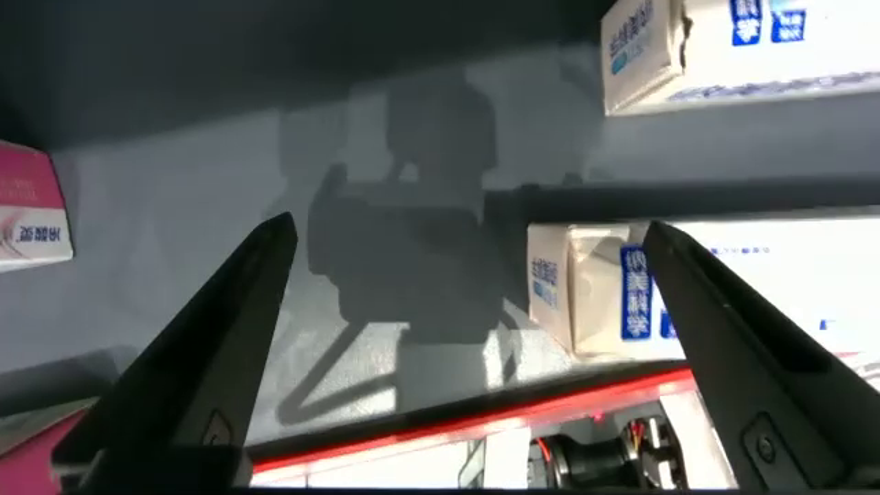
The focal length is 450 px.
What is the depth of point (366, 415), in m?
0.188
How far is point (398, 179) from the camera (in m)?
0.185
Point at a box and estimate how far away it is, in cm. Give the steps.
Pixel: (35, 231)
Opposite edges: (36, 151), (36, 264)
Size in pixels = 264 − 151 = 113 px
True size ≈ 4.6 cm
Depth = focal length × true size ÷ size in pixels = 450 × 4.6 ÷ 113 = 18.3 cm
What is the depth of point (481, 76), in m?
0.184
